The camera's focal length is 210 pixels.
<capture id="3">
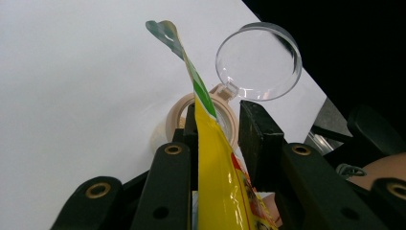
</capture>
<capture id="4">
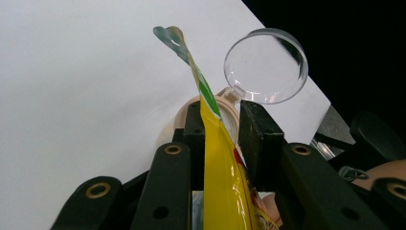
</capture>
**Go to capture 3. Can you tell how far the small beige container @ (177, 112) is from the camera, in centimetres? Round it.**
approx. 21 centimeters

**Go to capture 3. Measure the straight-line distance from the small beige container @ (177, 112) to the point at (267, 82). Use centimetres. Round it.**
approx. 9 centimeters

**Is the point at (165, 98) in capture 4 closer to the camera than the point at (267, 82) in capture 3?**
no

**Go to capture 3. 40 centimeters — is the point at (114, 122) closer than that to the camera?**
yes

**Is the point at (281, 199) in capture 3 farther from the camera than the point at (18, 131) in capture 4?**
no

